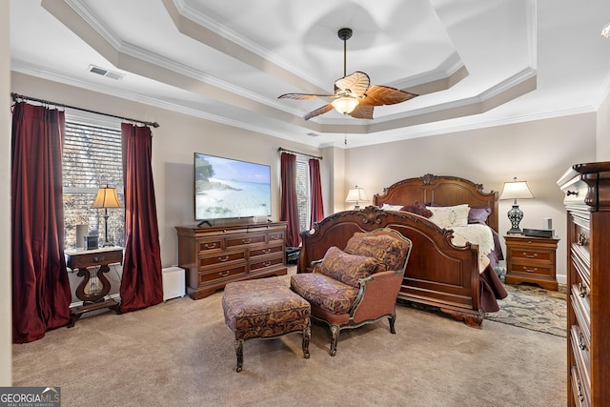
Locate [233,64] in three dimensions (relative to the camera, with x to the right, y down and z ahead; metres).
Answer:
(-0.81, -1.57, 3.26)

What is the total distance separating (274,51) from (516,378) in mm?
3739

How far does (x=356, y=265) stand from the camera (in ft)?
8.49

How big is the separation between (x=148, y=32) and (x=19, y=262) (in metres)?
2.42

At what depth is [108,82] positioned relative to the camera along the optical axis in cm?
323

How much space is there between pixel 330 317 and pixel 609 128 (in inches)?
161

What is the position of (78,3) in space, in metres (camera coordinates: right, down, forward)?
(-1.80, -1.59, 2.30)

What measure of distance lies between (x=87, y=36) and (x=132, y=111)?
1.21 metres

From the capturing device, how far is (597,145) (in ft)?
13.3

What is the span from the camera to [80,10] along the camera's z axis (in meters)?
2.34

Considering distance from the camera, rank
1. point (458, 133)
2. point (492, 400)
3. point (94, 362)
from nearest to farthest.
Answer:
point (492, 400), point (94, 362), point (458, 133)

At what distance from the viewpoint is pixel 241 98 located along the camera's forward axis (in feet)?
13.5

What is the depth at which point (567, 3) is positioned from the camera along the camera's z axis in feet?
6.55

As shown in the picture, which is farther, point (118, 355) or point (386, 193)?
point (386, 193)

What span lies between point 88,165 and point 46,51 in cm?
118

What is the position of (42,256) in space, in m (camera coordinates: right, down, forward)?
(-2.54, 0.52, 2.79)

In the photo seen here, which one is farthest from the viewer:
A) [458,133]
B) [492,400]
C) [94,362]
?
[458,133]

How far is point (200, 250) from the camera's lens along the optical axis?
372cm

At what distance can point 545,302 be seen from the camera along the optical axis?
347cm

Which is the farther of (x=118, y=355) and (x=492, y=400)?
(x=118, y=355)

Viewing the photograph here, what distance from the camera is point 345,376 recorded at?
2049 mm

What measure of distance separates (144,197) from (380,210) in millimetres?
2894
